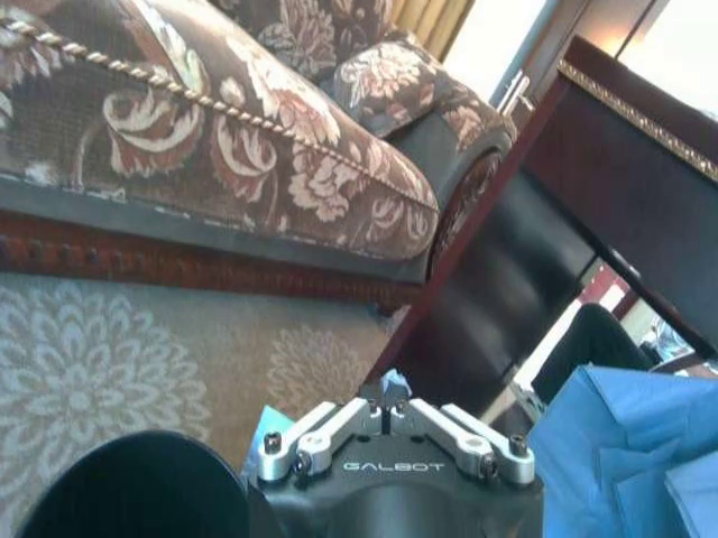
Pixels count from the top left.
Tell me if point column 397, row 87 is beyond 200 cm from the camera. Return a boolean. false
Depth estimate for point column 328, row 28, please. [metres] That's 1.312 m.
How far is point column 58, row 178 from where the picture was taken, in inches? Depth: 19.9 in.
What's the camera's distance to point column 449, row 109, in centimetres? Maybe 129.7 cm.
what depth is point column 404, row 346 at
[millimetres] Roughly 759 mm.
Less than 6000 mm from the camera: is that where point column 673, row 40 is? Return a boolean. true
